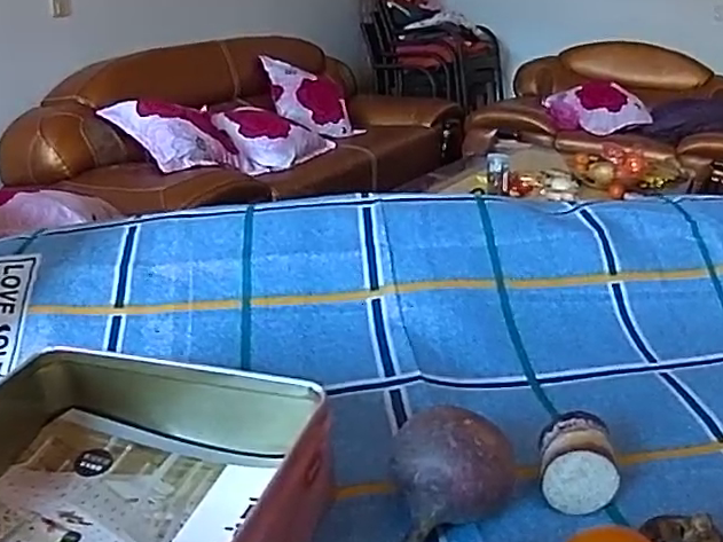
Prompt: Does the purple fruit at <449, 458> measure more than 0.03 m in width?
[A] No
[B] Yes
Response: B

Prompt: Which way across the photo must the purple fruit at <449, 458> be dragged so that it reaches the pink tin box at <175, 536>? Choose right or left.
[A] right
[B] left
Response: B

